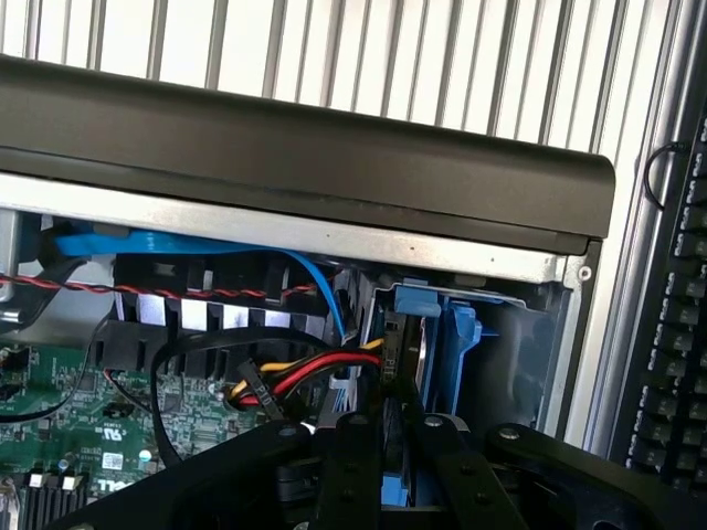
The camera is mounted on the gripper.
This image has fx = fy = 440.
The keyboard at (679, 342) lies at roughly three hundred three millimetres from the camera.
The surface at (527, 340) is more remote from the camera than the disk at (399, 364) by twenty-six millimetres.
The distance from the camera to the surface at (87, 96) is one hundred thirty-five millimetres.
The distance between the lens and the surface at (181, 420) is three hundred two millimetres.
